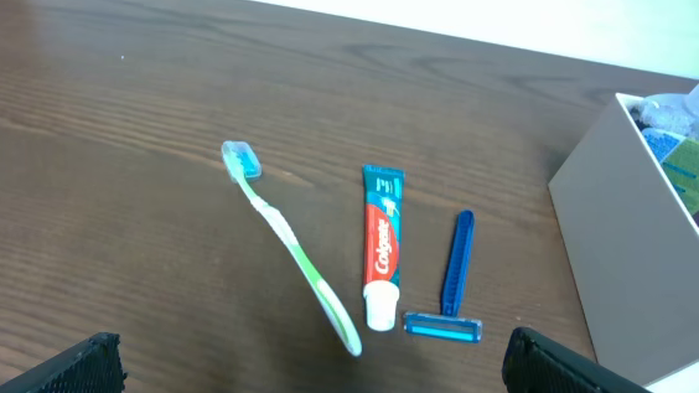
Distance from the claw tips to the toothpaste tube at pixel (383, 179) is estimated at 23.8 cm.
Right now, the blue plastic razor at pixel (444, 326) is 17.3 cm from the gripper tips.
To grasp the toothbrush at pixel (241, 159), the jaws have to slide left.
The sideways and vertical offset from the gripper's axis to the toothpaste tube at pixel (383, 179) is 6.2 cm to the right and 4.6 cm down.
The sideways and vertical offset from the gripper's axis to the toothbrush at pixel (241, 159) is 5.0 cm to the left and 3.2 cm down.
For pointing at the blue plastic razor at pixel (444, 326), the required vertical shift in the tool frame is down.
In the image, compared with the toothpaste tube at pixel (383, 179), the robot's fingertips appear lower.
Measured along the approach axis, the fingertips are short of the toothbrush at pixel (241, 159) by 23.2 cm.
